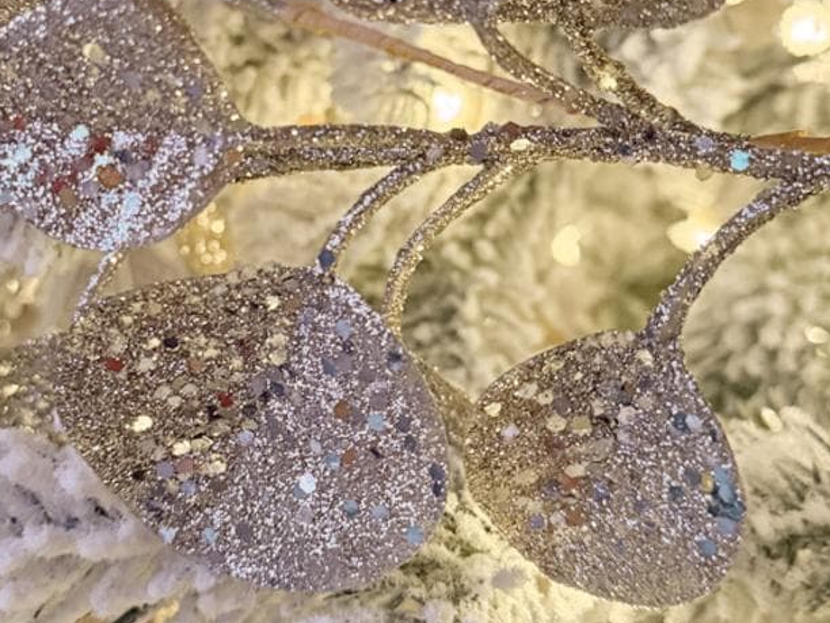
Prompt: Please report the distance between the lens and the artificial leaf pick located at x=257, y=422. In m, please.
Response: approx. 0.214 m

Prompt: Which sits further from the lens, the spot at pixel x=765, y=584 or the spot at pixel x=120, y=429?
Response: the spot at pixel x=765, y=584

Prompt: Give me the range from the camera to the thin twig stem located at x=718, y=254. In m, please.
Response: approx. 0.211 m

